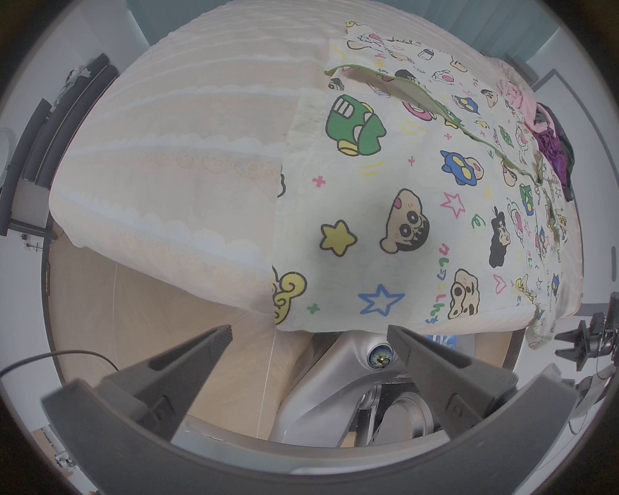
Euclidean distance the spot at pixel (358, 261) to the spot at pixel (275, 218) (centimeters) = 6
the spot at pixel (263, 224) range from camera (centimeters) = 11
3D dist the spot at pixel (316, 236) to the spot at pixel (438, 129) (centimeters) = 17
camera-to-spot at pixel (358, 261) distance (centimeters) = 11
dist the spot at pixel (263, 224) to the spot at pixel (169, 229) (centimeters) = 8
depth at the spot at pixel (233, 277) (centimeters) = 11
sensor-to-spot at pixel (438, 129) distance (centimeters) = 12
